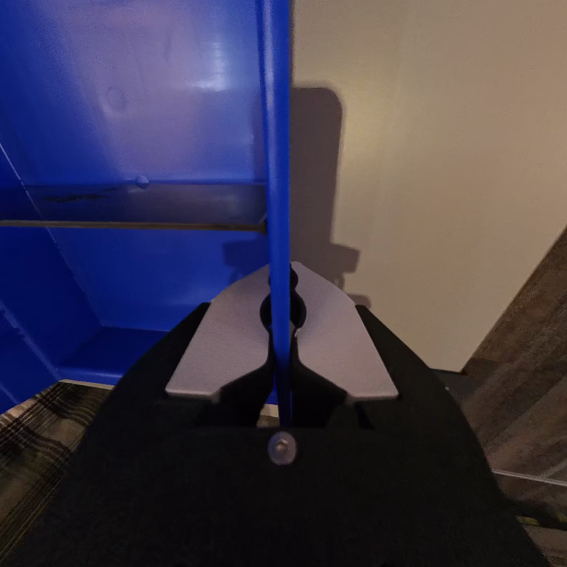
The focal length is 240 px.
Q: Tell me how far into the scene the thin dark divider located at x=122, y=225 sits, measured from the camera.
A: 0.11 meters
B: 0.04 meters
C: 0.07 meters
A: A
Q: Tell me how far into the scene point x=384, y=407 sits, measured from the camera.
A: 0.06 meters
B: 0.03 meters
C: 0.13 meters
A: A
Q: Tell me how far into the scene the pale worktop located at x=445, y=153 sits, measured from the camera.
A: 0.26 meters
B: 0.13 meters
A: B
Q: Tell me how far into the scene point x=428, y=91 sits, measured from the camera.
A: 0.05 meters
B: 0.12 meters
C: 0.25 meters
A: B
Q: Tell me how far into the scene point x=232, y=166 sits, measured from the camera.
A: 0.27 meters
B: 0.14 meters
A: B
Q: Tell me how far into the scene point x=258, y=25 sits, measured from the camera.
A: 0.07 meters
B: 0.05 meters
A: B
